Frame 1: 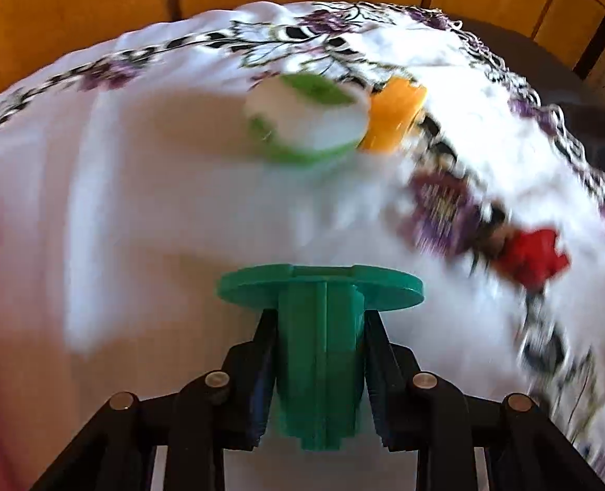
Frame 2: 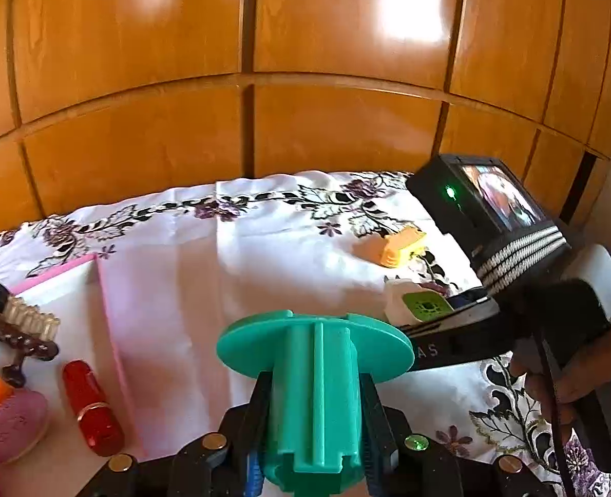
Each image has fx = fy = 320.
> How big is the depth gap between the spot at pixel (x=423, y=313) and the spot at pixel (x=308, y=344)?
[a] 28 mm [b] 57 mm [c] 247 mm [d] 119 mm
[d]
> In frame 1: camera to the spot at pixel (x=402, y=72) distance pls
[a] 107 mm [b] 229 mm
[b]
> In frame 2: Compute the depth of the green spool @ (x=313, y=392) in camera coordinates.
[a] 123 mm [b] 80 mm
[b]
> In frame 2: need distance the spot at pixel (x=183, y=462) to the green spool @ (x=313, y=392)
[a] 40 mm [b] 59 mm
[a]
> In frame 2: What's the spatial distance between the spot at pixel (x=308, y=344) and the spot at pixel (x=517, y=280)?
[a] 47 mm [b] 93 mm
[b]
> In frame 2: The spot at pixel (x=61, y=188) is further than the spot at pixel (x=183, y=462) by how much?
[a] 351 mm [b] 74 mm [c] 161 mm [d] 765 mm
[a]
